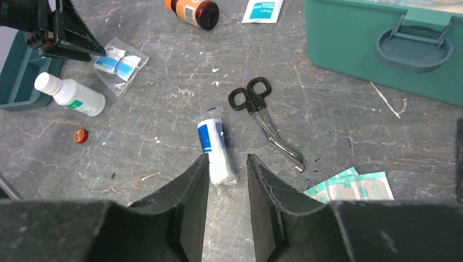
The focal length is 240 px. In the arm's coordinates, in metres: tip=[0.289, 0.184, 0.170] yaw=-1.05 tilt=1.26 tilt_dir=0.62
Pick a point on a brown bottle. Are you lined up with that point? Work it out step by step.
Brown bottle: at (195, 16)
Going straight down, the gripper lands at: (269, 187)
Gap right in the image ≈ -0.095 m
Gap up in the image ≈ 0.264 m
Image right, in the arm's axes = (cos(yaw), sin(yaw)) = (cos(-1.05), sin(-1.05)) = (0.498, -0.867)
Image up, in the arm's axes = (-sin(yaw), cos(yaw)) = (0.867, 0.498)
Move = gap right × image right + gap up × image up = -0.095 × (0.498, -0.867) + 0.264 × (0.867, 0.498) = (0.182, 0.214) m
New position = tip + move = (0.289, 0.184) + (0.182, 0.214) = (0.471, 0.398) m
Distance to move = √(0.182² + 0.214²) = 0.281 m
Lined up (within 0.02 m)? 0.281 ≥ 0.02, so no
